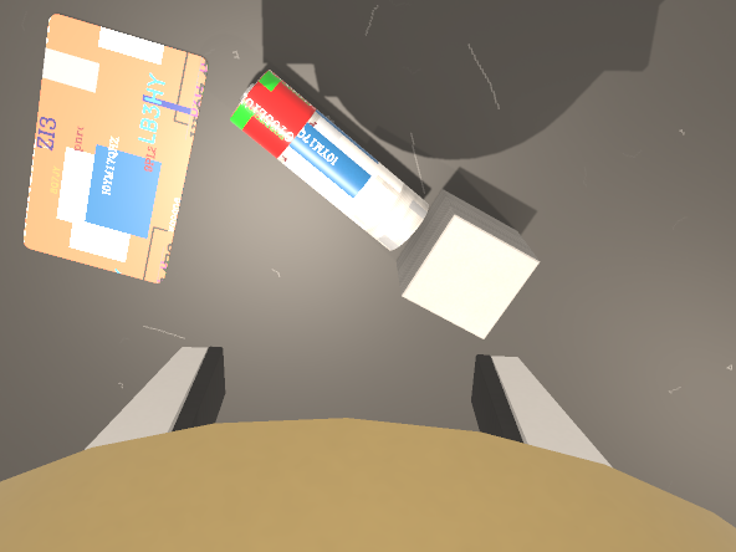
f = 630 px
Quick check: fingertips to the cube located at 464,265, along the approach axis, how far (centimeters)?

About 9.5cm along the axis.

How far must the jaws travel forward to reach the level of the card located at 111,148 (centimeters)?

Still 12.7cm.

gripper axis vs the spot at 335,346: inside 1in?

No.

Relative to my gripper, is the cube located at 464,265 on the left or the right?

Looks like right.

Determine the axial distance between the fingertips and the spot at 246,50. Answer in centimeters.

Roughly 12.8cm.

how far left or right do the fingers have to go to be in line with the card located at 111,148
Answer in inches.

From here, 3.4in left.

